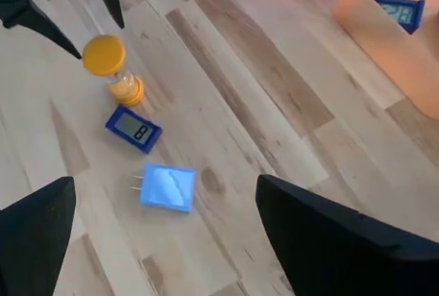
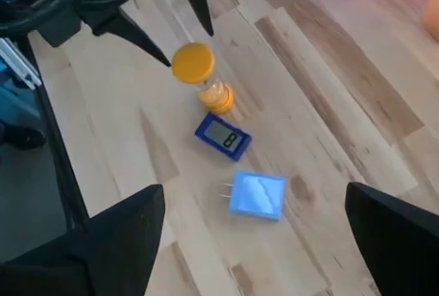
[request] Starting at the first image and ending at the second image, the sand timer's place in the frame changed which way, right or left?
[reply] right
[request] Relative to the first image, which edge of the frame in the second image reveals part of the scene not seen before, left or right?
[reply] left
